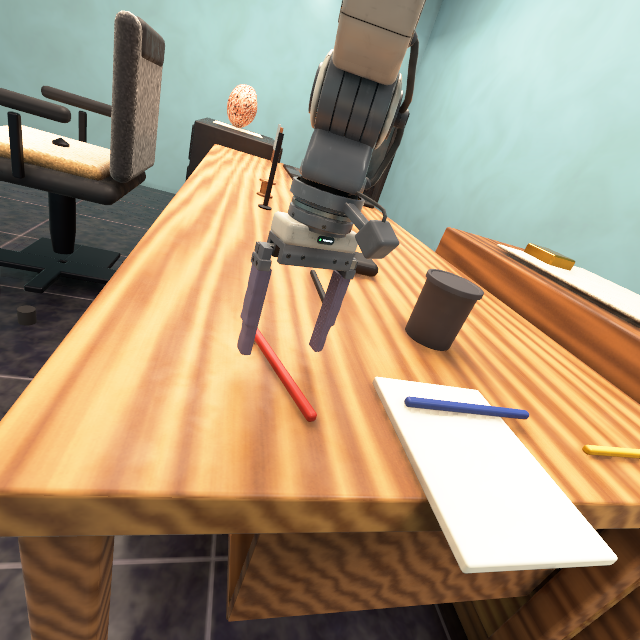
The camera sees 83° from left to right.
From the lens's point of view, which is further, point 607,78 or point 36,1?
point 36,1

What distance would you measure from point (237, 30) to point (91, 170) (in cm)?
287.4

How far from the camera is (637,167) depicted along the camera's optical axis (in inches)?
61.19

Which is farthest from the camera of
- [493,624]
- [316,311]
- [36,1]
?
[36,1]

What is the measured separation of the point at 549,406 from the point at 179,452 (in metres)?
0.52

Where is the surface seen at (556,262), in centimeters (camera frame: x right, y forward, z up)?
(69.6, 105.7, 16.9)

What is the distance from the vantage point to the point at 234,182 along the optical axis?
1.36 metres

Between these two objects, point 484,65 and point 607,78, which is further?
point 484,65

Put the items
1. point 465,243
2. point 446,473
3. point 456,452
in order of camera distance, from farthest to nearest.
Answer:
1. point 465,243
2. point 456,452
3. point 446,473

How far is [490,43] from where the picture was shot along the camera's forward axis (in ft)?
8.73

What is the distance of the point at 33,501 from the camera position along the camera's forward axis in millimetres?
231

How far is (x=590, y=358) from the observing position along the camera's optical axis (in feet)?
2.46

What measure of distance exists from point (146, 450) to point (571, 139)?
2406mm

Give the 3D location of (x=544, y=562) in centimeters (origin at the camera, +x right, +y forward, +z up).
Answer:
(17.7, 28.4, -19.2)

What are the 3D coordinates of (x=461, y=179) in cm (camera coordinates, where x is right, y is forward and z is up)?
(107.2, 272.0, 106.4)

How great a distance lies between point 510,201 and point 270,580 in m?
2.38

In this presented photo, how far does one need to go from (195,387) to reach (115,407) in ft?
0.23

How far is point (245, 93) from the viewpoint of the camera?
2.58 meters

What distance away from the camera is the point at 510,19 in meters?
2.50

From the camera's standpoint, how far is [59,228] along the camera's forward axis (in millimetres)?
1601

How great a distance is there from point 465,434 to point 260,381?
0.23 m

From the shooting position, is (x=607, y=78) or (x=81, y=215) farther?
(x=81, y=215)

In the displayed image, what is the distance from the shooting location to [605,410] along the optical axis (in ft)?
1.92
